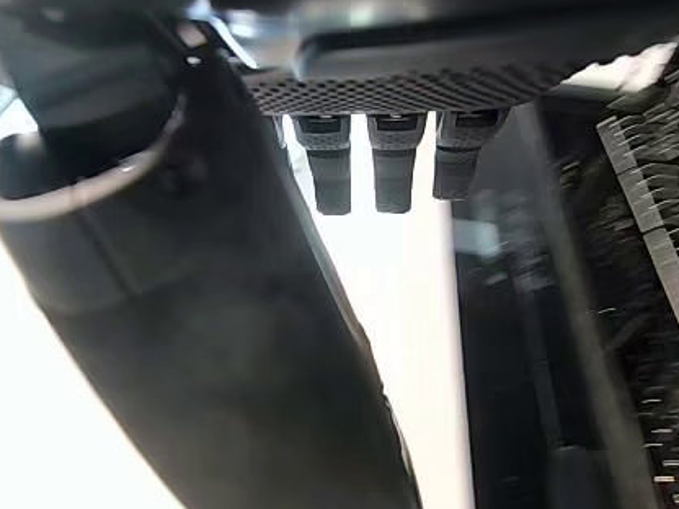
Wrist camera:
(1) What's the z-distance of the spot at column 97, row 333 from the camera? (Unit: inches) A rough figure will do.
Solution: 3 inches.
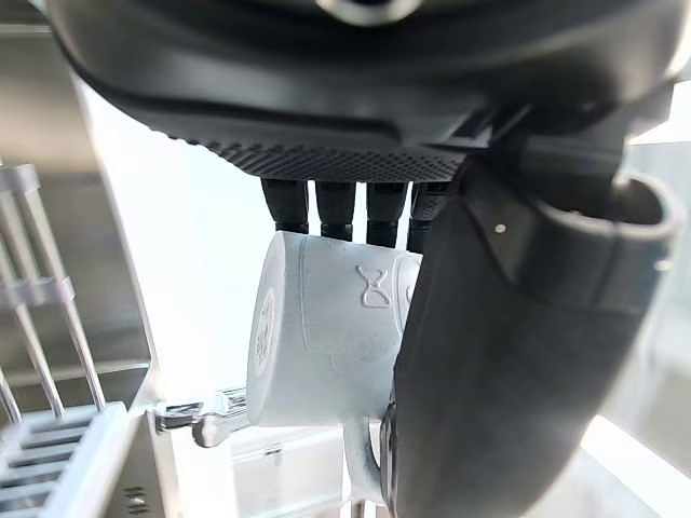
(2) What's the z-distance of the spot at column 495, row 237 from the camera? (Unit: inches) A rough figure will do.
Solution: 2 inches.
